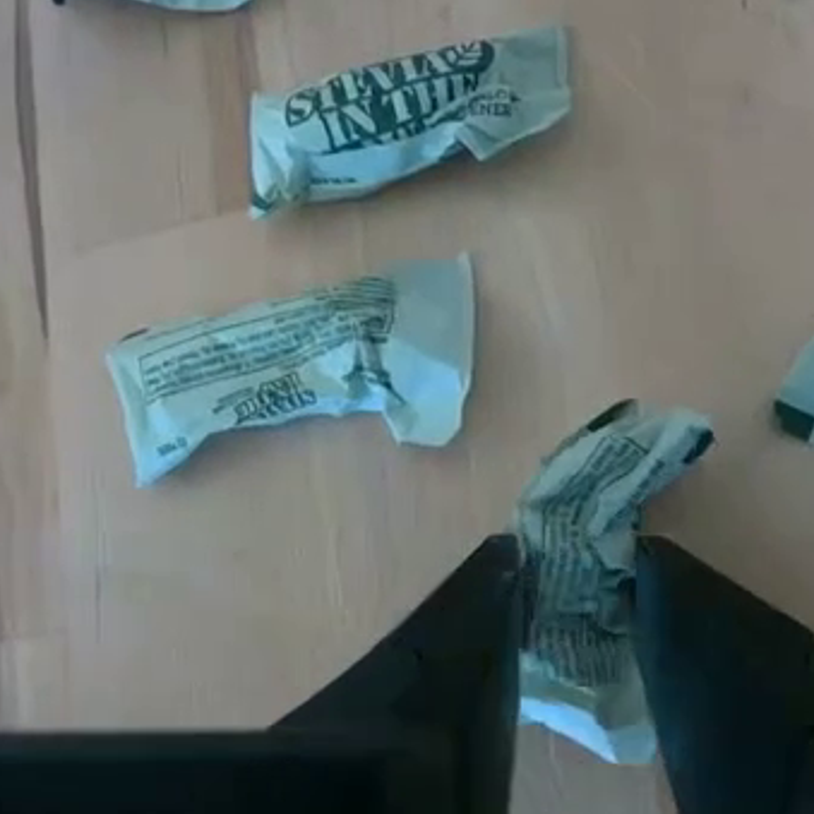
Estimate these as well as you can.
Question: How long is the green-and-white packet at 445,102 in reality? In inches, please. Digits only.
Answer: 2.0

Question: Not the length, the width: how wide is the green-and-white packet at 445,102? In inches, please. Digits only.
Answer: 0.6

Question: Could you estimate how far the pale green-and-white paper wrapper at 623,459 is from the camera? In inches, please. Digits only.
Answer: 3.9

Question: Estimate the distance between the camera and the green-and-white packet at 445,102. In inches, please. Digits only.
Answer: 4.6

